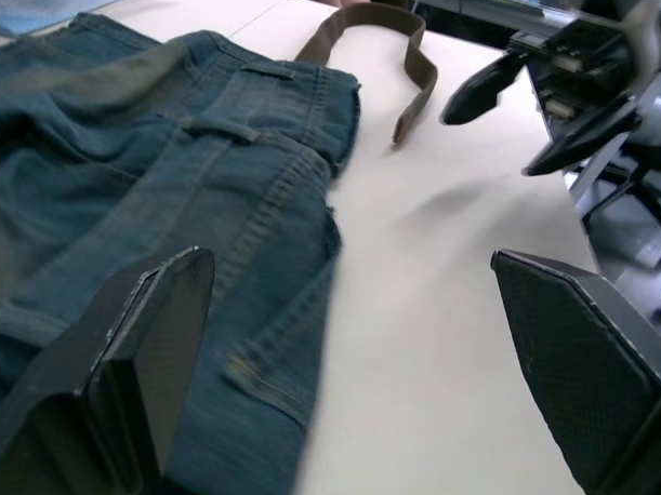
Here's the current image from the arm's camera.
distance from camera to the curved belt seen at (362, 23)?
567 millimeters
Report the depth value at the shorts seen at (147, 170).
251 millimeters
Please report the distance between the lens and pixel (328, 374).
209 millimeters
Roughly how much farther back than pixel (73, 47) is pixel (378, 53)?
153 millimeters
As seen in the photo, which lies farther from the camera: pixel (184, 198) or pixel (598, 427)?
Pixel (184, 198)
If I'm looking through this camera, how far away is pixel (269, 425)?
168 millimeters
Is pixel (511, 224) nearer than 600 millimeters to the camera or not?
Yep
